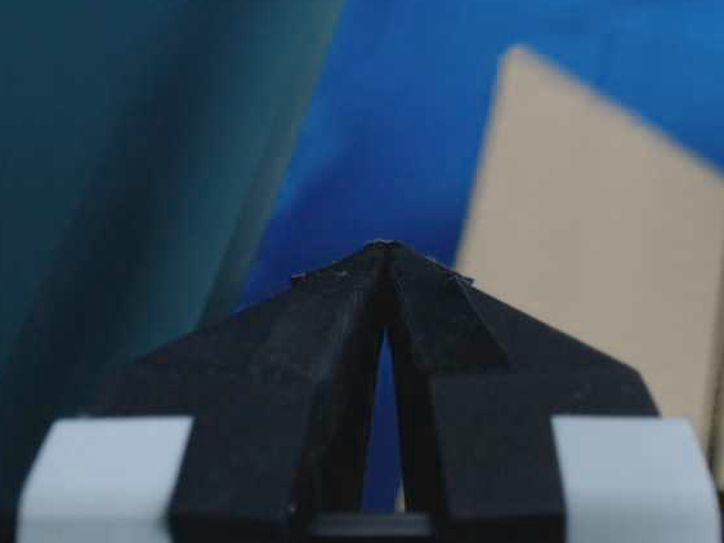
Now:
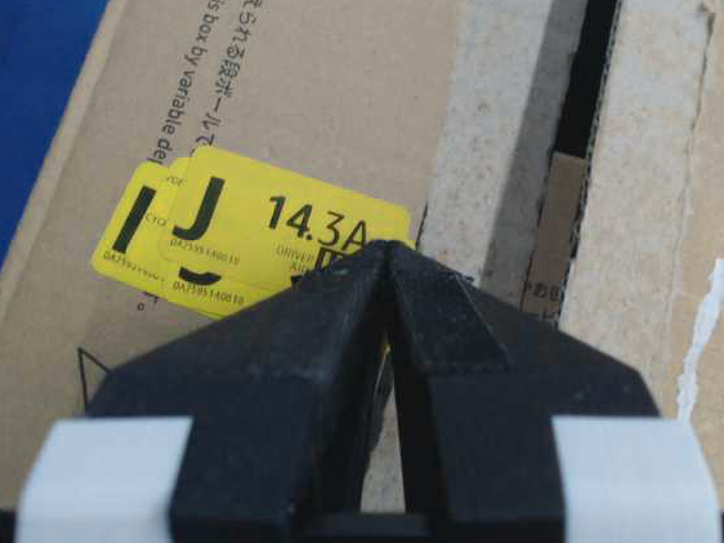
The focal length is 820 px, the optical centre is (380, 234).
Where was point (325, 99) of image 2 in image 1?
out of view
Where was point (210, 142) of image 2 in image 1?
out of view
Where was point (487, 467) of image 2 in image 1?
on the gripper
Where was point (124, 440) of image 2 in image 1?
on the gripper
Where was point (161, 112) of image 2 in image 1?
out of view
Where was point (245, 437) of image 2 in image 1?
on the gripper
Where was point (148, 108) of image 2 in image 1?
out of view
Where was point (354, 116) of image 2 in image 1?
out of view
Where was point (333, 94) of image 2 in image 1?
out of view
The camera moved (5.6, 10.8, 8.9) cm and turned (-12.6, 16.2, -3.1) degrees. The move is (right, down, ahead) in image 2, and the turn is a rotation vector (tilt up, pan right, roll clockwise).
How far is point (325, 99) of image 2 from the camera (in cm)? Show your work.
In image 1: out of view, so can't triangulate
Depth ≈ 19.9 cm
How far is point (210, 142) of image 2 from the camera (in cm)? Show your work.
In image 1: out of view, so can't triangulate
Depth ≈ 19.4 cm
